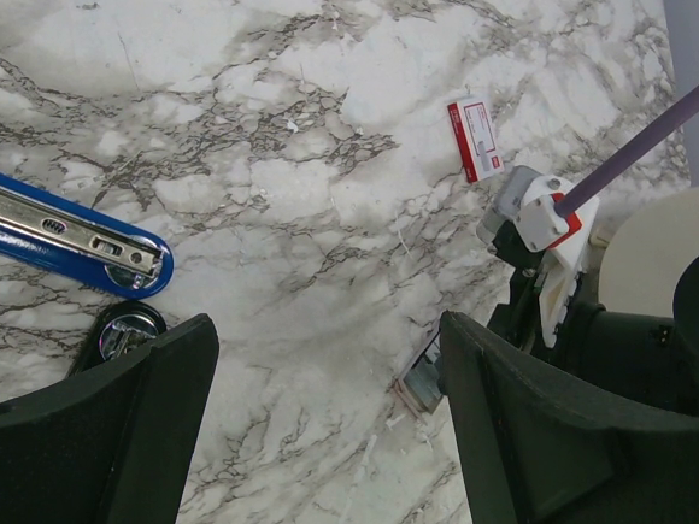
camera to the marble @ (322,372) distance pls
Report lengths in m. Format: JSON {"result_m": 0.317}
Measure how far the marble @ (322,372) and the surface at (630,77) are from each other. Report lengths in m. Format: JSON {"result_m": 0.557}
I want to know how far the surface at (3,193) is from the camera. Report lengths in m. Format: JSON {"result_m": 0.202}
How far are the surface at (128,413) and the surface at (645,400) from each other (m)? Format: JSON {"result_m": 0.226}
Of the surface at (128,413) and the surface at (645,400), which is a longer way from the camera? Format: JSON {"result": "surface at (645,400)"}
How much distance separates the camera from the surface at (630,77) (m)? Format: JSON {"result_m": 0.592}
